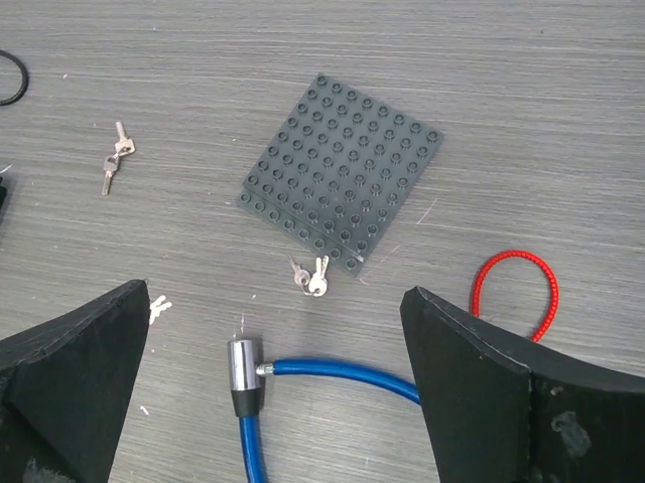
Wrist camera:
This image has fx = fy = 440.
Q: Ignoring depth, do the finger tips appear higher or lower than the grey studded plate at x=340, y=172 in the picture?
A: The finger tips are lower in the picture.
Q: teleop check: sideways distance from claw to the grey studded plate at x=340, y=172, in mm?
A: My estimate is 51 mm to the right.
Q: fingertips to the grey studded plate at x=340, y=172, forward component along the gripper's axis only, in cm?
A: Estimated 20.1 cm.
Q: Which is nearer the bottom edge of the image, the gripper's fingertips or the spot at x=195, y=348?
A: The spot at x=195, y=348 is nearer the bottom of the image than the gripper's fingertips.
